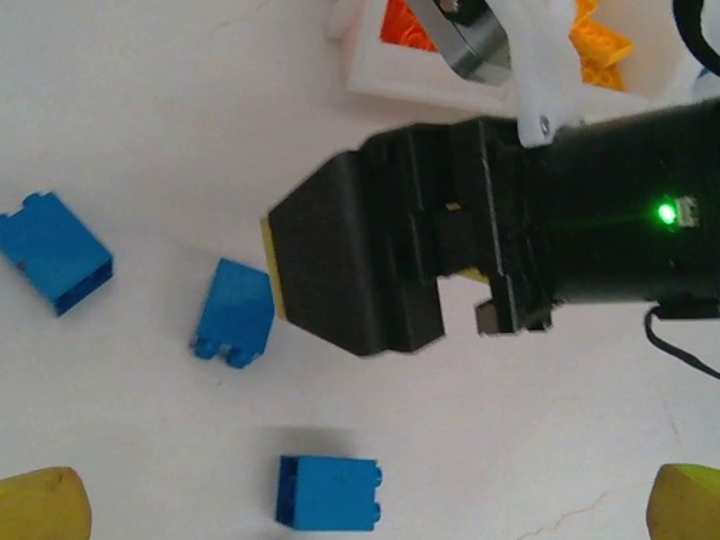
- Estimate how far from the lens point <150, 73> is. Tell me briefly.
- From the viewpoint of this photo, point <150, 73> is 0.305 m away.
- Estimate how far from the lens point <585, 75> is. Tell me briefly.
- From the viewpoint of this photo, point <585, 75> is 0.412 m away.
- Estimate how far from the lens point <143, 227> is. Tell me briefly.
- From the viewpoint of this photo, point <143, 227> is 0.280 m away.
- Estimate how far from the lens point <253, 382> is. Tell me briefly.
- From the viewpoint of this photo, point <253, 382> is 0.279 m away.
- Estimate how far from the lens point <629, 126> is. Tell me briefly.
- From the viewpoint of this photo, point <629, 126> is 0.153 m away.
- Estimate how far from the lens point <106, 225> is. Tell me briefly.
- From the viewpoint of this photo, point <106, 225> is 0.273 m away.
